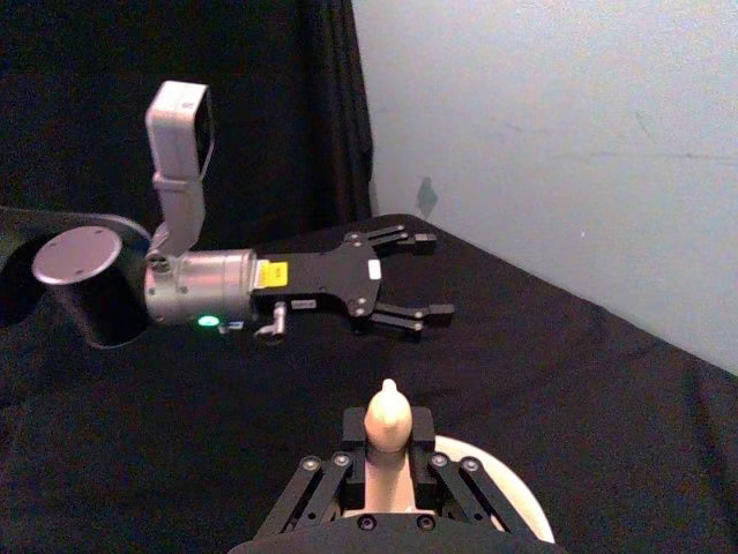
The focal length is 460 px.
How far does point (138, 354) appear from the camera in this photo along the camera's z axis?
1.655 ft

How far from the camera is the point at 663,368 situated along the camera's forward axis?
1.334ft

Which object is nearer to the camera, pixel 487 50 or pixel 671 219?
pixel 671 219

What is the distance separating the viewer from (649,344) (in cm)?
43.9

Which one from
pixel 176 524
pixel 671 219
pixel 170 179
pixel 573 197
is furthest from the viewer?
pixel 573 197

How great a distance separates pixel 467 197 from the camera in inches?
27.29

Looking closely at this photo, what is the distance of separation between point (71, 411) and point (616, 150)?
584mm

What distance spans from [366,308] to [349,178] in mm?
680

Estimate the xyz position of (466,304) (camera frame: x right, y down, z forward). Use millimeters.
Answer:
(117, 33, 550)

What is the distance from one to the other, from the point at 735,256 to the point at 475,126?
1.168 ft

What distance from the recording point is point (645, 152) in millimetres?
420

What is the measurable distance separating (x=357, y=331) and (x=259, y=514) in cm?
14.4

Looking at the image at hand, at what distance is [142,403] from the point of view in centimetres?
43.1

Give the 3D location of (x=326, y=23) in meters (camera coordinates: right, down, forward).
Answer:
(-0.079, -0.472, 0.841)

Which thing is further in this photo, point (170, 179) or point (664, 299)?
point (664, 299)

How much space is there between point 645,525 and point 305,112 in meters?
0.857

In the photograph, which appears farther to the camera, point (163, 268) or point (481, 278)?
point (481, 278)

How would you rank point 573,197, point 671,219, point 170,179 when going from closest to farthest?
1. point 170,179
2. point 671,219
3. point 573,197

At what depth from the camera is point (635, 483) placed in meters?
0.309

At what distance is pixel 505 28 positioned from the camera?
0.533m

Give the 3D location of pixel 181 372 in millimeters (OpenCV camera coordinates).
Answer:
(-195, 99, 471)

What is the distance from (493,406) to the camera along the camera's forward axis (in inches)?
15.35

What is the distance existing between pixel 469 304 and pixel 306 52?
0.622m
